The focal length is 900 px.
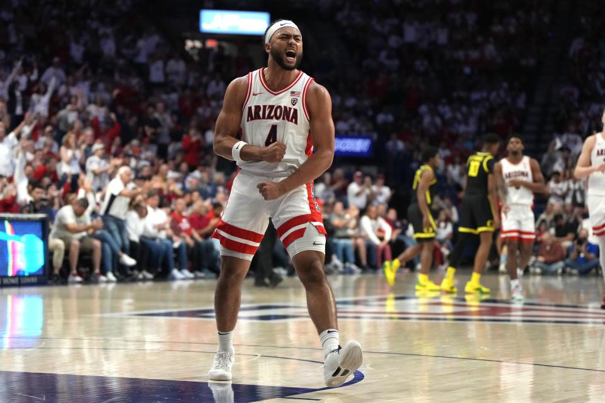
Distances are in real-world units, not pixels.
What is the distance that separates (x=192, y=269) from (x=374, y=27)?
48.7 ft

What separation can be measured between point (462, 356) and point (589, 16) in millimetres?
24219

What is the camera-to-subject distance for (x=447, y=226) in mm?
19656

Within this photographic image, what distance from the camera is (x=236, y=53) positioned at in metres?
28.0

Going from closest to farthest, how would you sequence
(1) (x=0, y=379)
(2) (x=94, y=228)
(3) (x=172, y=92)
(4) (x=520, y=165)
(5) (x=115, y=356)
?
(1) (x=0, y=379) → (5) (x=115, y=356) → (4) (x=520, y=165) → (2) (x=94, y=228) → (3) (x=172, y=92)

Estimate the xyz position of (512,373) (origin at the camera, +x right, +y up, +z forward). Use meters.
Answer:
(1.21, -0.99, 5.21)

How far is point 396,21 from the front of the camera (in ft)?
95.1

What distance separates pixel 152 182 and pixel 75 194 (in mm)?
2525

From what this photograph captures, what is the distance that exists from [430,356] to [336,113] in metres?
19.5

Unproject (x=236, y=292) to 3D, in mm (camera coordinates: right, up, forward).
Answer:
(-381, -527, 5223)

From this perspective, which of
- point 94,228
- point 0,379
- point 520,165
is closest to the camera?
point 0,379

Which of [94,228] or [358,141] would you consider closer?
[94,228]

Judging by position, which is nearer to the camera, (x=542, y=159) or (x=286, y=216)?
(x=286, y=216)

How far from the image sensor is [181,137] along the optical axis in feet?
67.4

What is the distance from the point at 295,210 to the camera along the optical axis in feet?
16.6

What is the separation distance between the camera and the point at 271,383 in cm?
482

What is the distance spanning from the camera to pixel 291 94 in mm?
5137

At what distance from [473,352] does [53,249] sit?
908 centimetres

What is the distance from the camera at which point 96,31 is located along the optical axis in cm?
2297

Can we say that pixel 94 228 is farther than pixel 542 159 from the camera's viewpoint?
No

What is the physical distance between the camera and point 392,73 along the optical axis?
2758 cm

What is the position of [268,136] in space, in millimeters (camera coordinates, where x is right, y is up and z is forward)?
(-192, 371, 5133)

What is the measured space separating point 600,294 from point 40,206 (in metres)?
8.46
